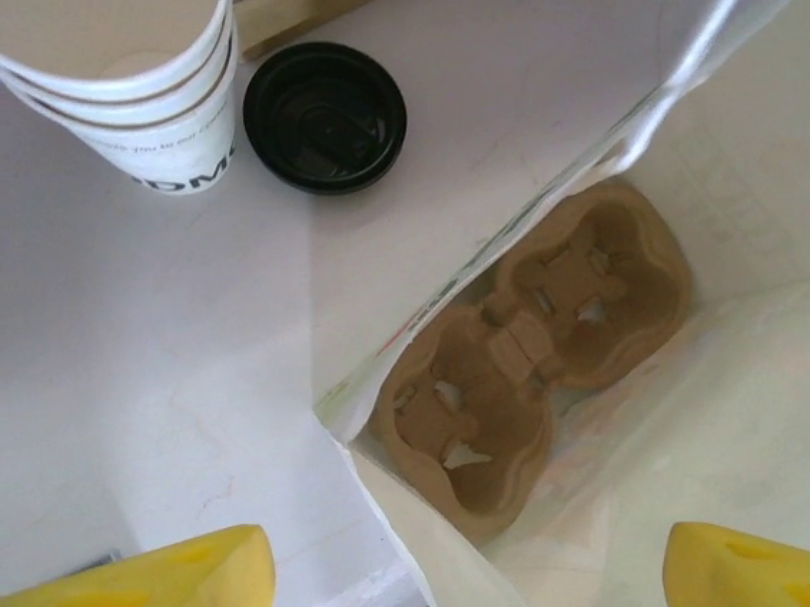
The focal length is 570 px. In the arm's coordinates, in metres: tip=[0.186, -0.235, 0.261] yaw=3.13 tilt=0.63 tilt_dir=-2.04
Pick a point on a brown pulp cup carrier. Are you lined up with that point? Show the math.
Brown pulp cup carrier: at (530, 360)
Spot straight below the gripper: (340, 448)
Gap right in the image ≈ 0.103 m
Gap up in the image ≈ 0.049 m
Image right, in the arm's axes = (cos(yaw), sin(yaw)) = (cos(3.13), sin(3.13)) = (-1.000, 0.012)
Image up, in the arm's axes = (-sin(yaw), cos(yaw)) = (-0.012, -1.000)
Move = gap right × image right + gap up × image up = 0.103 × (-1.000, 0.012) + 0.049 × (-0.012, -1.000) = (-0.104, -0.048) m
Goal = tip + move = (0.186, -0.235) + (-0.104, -0.048) = (0.082, -0.283) m
Distance to move = √((-0.104)² + (-0.048)²) = 0.115 m
Lined up (within 0.02 m)? 0.115 ≥ 0.02, so no
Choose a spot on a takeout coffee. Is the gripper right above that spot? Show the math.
Takeout coffee: at (325, 116)
Spot straight below the gripper: (340, 448)
Gap right in the image ≈ -0.011 m
Gap up in the image ≈ 0.195 m
Image right, in the arm's axes = (cos(yaw), sin(yaw)) = (cos(3.13), sin(3.13)) = (-1.000, 0.012)
Image up, in the arm's axes = (-sin(yaw), cos(yaw)) = (-0.012, -1.000)
Move = gap right × image right + gap up × image up = -0.011 × (-1.000, 0.012) + 0.195 × (-0.012, -1.000) = (0.009, -0.195) m
Goal = tip + move = (0.186, -0.235) + (0.009, -0.195) = (0.195, -0.430) m
Distance to move = √(0.009² + (-0.195)²) = 0.195 m
Lined up (within 0.02 m)? 0.195 ≥ 0.02, so no
